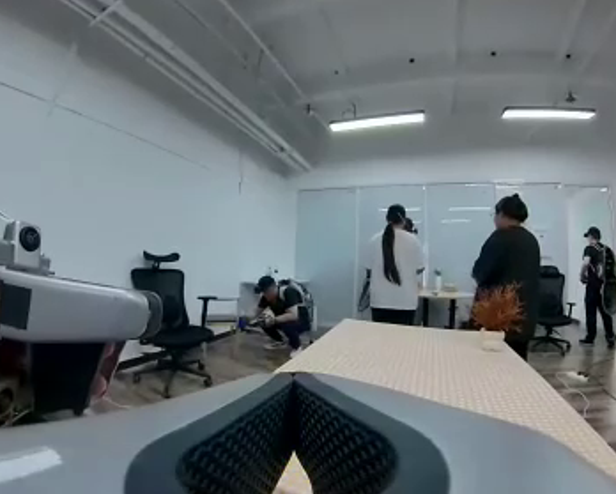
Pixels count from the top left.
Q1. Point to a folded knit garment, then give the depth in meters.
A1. I can't answer that: there isn't a folded knit garment in the photo.

Q2. Tell me the distance between the camera and the tabletop at (438, 374). Answer in meters. Use a full sentence.
A2. Relative to the camera, the tabletop at (438, 374) sits at a depth of 0.76 m.

